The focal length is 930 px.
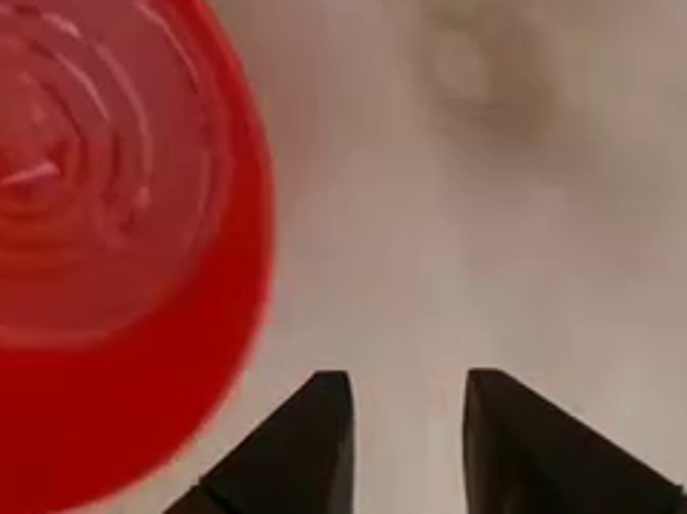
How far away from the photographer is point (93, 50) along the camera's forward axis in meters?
0.173

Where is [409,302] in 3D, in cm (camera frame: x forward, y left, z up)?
(19.1, -1.3, -0.9)

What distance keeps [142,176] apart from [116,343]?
34 millimetres

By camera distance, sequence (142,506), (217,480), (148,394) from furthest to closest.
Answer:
(142,506)
(148,394)
(217,480)

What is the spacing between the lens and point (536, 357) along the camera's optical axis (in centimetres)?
19.4

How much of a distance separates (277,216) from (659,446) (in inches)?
3.72

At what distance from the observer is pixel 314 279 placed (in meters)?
0.191

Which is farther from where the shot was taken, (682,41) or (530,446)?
(682,41)

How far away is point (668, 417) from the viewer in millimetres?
198

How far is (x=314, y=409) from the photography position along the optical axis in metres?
0.093

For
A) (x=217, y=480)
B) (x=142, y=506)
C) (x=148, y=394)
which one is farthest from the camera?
(x=142, y=506)

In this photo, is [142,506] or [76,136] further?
[142,506]

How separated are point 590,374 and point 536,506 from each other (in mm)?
121

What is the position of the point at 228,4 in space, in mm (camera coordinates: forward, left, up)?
(173, 22, 47)

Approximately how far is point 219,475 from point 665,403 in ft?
0.469

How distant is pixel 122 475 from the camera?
15.7 centimetres

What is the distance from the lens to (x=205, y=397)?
158mm

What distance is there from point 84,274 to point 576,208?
0.098 m

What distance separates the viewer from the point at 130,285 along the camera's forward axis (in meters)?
0.186

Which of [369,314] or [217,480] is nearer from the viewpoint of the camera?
[217,480]

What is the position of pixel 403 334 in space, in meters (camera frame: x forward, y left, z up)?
(0.194, -0.012, -0.016)

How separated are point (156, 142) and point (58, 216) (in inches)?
1.00

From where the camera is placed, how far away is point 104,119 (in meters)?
0.177
